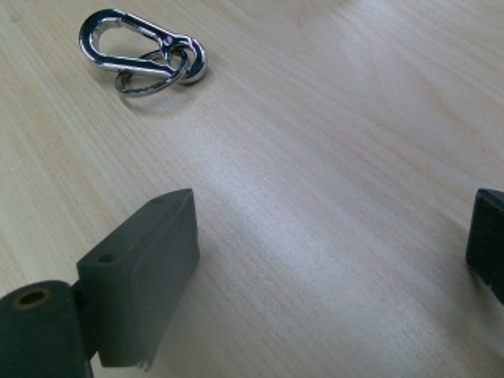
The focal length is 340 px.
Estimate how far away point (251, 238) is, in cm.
10.5
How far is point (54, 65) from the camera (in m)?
0.142
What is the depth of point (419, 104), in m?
0.131
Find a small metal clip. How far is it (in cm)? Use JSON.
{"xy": [177, 44], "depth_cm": 13.3}
